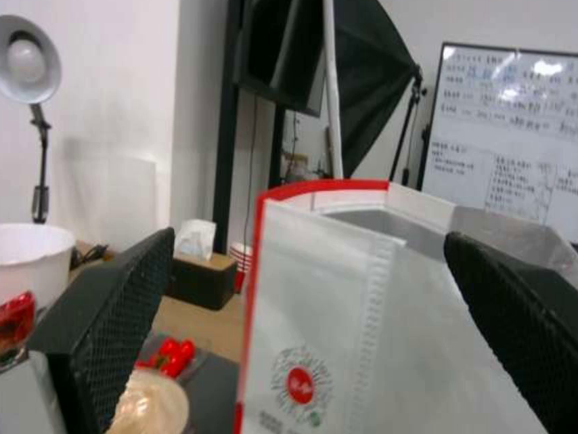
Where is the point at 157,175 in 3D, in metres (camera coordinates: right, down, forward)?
(-0.338, -0.079, 0.835)

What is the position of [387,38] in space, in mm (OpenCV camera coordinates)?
(367, -497, 1236)

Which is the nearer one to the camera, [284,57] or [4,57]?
[4,57]

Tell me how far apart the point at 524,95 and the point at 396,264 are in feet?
8.175

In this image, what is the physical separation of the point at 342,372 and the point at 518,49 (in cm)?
256.1

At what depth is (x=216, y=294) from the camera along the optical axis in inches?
28.94

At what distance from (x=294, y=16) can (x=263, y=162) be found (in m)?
0.440

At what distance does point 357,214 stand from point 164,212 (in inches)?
23.43

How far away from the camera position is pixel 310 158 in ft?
8.796

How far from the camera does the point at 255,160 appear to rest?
126.1cm

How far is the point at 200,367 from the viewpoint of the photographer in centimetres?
55.2

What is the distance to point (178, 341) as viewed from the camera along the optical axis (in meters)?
0.565

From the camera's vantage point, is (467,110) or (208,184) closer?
(208,184)

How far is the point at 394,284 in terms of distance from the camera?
191mm

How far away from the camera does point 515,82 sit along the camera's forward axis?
2.135 m

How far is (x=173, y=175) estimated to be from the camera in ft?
2.804

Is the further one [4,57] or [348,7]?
[348,7]

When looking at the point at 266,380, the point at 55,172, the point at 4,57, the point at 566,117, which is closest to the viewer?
the point at 266,380

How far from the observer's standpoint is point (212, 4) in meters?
0.903

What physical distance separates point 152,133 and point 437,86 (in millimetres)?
2019

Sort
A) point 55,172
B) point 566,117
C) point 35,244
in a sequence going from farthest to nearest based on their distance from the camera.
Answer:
point 566,117
point 55,172
point 35,244

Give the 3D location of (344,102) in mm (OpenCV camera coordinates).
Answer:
(203, -315, 1218)

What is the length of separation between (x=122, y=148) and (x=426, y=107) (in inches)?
85.13
